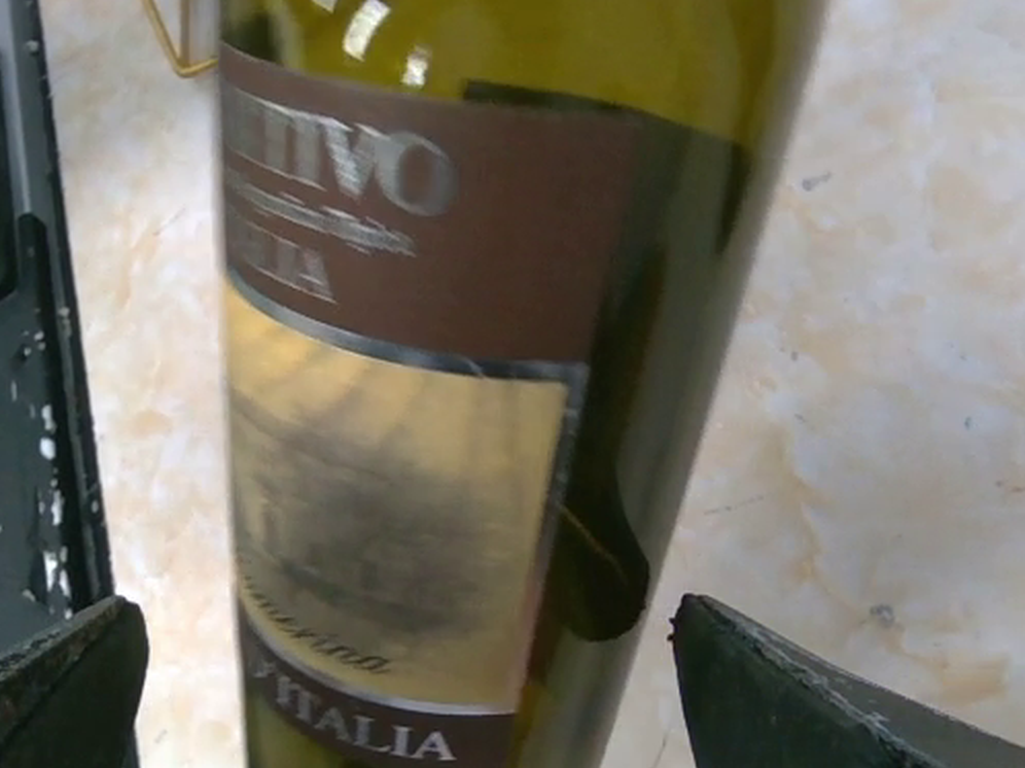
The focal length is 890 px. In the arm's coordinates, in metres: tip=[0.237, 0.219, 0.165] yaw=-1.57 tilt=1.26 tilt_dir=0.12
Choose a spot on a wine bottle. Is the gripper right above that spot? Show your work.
Wine bottle: pixel (501, 153)
Going straight down, the gripper lands at: (409, 617)
Offset right in the picture: about 0.036 m
Offset up in the picture: about 0.027 m
Picture right, in the arm's axes = (cos(yaw), sin(yaw)) = (cos(-1.57), sin(-1.57)) = (0.001, -1.000)
Picture up, in the arm's axes = (-sin(yaw), cos(yaw)) = (1.000, 0.001)
Move = offset right * picture right + offset up * picture up = 0.036 * (0.001, -1.000) + 0.027 * (1.000, 0.001) = (0.027, -0.036) m
Target = tip + move = (0.237, 0.219) + (0.027, -0.036) = (0.264, 0.183) m
Length of the move = sqrt(0.027^2 + (-0.036)^2) = 0.045 m
Lined up (within 0.02 m)? 0.045 >= 0.02, so no
